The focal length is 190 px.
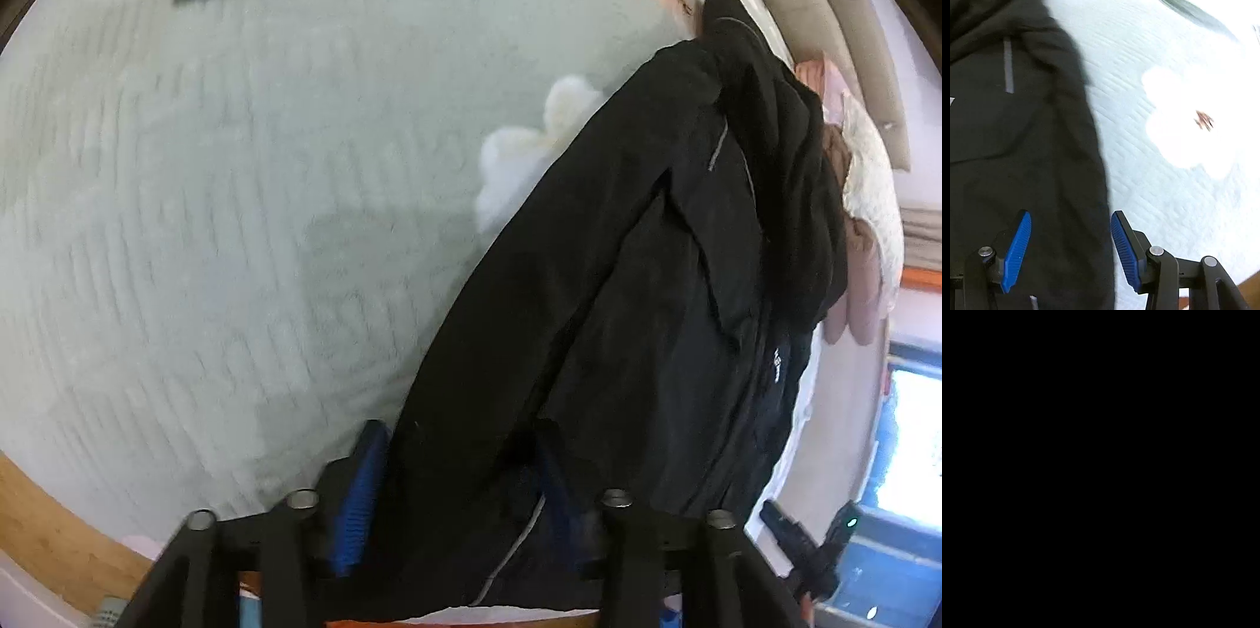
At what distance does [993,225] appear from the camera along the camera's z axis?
0.448 feet

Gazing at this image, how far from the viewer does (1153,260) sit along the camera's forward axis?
69 millimetres

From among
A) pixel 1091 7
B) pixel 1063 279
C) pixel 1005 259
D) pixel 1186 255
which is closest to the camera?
pixel 1005 259

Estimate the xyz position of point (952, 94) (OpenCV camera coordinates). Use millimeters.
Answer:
(-168, -74, 156)

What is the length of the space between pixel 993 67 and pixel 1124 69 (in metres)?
0.14

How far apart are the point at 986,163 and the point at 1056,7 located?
235mm

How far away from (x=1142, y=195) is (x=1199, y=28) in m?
0.26

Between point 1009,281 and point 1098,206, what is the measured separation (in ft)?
0.33

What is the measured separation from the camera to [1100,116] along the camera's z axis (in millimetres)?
186

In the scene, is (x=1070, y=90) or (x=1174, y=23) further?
(x=1174, y=23)

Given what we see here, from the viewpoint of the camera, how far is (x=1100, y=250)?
0.466ft

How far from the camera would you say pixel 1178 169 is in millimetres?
183

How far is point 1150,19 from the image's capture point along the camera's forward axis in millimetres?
211

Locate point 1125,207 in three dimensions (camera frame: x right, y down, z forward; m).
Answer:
(0.020, 0.048, 0.173)

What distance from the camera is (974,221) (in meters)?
0.13

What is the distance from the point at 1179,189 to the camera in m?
0.18

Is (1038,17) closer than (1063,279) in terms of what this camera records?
No

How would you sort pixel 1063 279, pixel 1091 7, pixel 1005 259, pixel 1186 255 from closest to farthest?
pixel 1005 259
pixel 1063 279
pixel 1186 255
pixel 1091 7

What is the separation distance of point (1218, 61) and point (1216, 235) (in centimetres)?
22.3

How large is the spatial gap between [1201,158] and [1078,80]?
0.15 m

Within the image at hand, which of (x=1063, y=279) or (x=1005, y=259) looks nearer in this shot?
(x=1005, y=259)

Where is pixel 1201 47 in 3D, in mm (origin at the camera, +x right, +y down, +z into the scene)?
(142, -149, 211)

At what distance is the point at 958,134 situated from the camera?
0.15 metres
